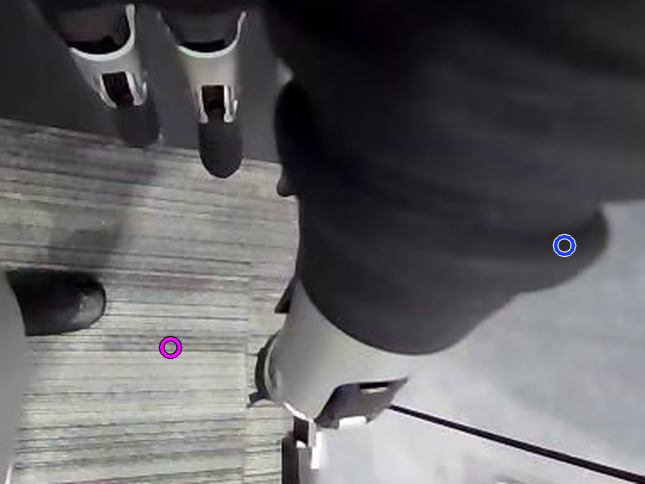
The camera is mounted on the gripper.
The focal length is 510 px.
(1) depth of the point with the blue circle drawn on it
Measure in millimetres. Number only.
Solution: 69
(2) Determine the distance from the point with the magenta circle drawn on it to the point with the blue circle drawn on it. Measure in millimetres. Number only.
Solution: 621
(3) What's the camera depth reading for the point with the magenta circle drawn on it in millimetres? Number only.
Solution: 633
